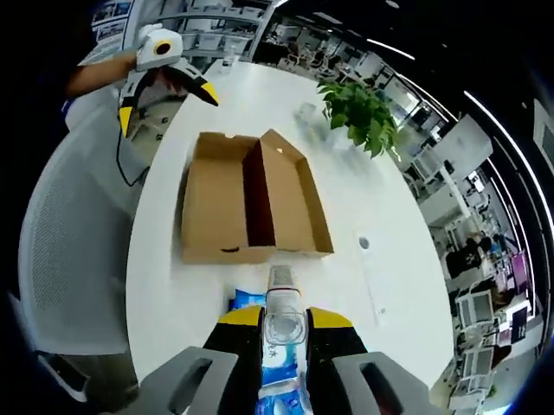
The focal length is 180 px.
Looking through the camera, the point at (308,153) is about 62.3cm away.
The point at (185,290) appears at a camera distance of 28.3cm.
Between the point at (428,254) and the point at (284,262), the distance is 72.8cm.
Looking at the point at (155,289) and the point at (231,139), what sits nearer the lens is the point at (155,289).
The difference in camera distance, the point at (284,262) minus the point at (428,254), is -27.0cm.
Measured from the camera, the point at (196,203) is 36.8cm away.
